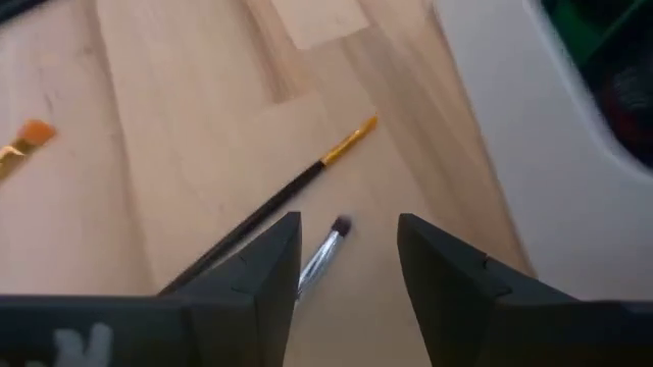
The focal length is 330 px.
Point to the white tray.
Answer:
(541, 153)

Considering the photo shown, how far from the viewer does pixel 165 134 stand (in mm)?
153

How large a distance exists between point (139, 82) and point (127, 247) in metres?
0.085

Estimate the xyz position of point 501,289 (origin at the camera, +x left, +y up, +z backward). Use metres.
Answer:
(-0.033, -0.019, -0.061)

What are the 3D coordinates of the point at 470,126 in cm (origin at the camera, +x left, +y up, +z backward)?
(-6.6, 2.6, -14.8)

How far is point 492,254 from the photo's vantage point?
0.127 m

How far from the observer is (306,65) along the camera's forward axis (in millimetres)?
165

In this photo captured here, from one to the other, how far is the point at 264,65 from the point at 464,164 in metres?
0.107

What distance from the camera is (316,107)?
156 millimetres

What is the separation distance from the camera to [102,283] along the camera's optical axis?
0.128m

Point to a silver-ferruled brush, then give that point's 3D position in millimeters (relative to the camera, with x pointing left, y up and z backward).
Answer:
(318, 258), at (2, -28, -128)

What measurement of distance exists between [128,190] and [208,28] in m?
0.097

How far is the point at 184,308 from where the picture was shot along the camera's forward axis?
0.034 metres

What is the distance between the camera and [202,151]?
14.9cm

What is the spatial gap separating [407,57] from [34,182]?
0.183m

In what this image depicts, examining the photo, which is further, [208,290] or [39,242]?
[39,242]

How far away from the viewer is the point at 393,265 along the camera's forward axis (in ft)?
0.415

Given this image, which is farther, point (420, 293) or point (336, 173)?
point (336, 173)

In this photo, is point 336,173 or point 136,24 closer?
point 336,173
